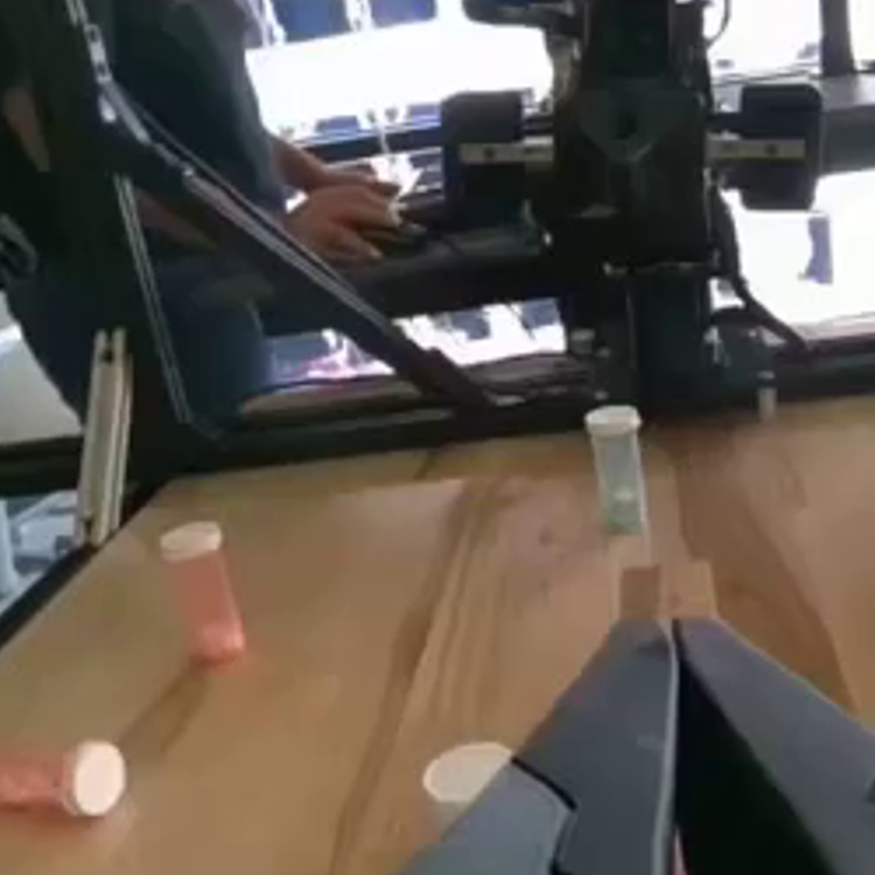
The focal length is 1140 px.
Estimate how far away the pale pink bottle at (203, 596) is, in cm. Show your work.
Physical size: about 6.2 cm
Opposite edges: (189, 527), (216, 658)
Apparent size = sqrt((216 - 189)^2 + (658 - 527)^2) = 134 px
Distance = focal length * physical size / apparent size = 1140 * 6.2 / 134 = 52.7 cm
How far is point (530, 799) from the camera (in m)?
0.069
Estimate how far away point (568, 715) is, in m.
0.081
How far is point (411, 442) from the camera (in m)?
0.776
